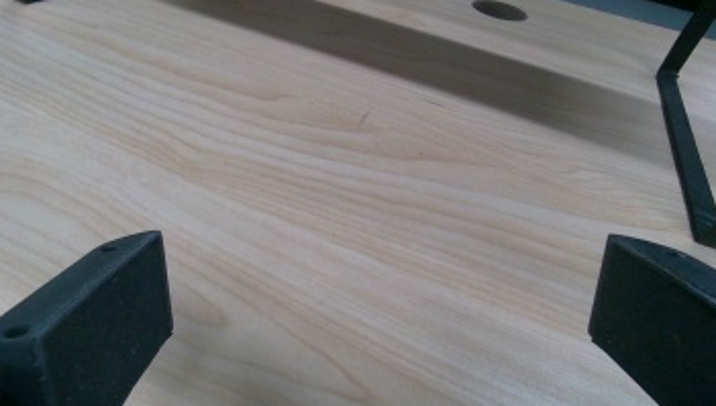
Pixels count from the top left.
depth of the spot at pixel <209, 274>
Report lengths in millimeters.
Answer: Around 103 millimeters
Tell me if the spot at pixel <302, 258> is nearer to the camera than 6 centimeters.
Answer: No
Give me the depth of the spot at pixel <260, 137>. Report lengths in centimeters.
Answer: Around 14.7 centimeters
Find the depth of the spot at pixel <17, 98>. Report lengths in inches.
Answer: Around 5.5 inches
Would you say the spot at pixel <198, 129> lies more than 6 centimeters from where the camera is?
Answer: Yes
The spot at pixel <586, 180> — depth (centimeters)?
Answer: Around 15.9 centimeters
